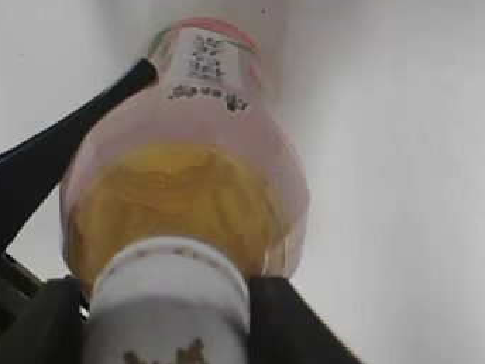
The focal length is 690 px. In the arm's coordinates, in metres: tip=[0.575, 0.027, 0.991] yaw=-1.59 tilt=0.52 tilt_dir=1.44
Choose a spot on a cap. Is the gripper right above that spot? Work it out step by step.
Cap: at (167, 357)
Where the gripper would land: (167, 331)
Error right in the image ~ 0.005 m
Error up in the image ~ 0.002 m
Image right, in the arm's axes = (cos(yaw), sin(yaw)) = (cos(-1.59), sin(-1.59)) = (-0.019, -1.000)
Image up, in the arm's axes = (-sin(yaw), cos(yaw)) = (1.000, -0.019)
Move = error right * image right + error up * image up = 0.005 * (-0.019, -1.000) + 0.002 * (1.000, -0.019) = (0.002, -0.005) m
Target = tip + move = (0.575, 0.027) + (0.002, -0.005) = (0.577, 0.022) m
Length of the move = sqrt(0.002**2 + (-0.005)**2) = 0.005 m
Lined up (within 0.02 m)? 0.005 < 0.02, so yes
